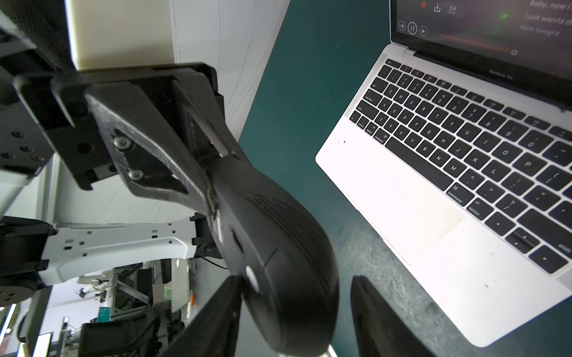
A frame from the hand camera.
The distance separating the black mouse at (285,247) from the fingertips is 3.8 cm.
